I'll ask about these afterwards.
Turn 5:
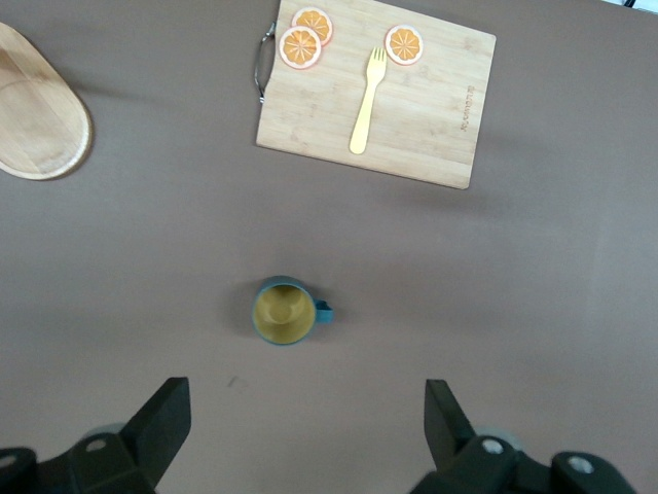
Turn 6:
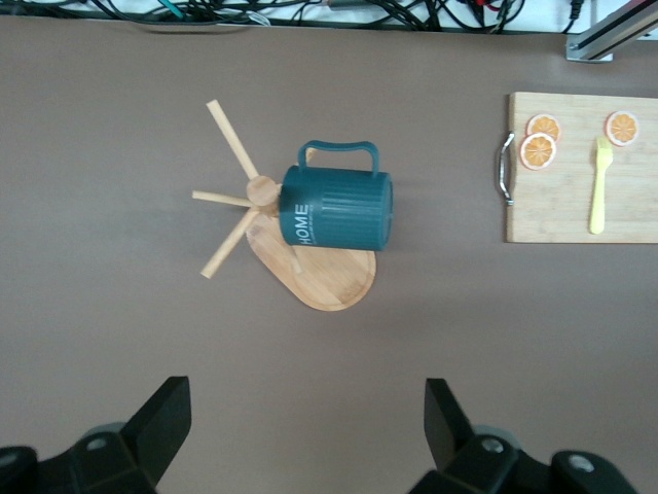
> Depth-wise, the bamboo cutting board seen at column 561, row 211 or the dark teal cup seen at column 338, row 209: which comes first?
the dark teal cup
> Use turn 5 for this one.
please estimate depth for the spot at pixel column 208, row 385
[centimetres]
59.2 cm
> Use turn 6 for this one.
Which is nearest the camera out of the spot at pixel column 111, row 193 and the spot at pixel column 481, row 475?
the spot at pixel column 481, row 475
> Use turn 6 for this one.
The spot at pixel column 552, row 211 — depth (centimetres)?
63.8 cm
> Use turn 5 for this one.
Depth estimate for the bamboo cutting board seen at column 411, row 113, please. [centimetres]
59.6 cm
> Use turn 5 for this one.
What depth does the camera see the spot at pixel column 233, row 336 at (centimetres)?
59.3 cm
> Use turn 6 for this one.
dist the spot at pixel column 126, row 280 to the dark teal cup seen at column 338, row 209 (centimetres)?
39.0 cm
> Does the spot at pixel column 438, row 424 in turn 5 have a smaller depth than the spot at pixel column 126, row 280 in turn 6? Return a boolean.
true
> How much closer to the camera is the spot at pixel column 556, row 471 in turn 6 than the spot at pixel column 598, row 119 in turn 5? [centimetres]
56.9 cm
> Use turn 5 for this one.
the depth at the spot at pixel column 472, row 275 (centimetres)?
64.7 cm
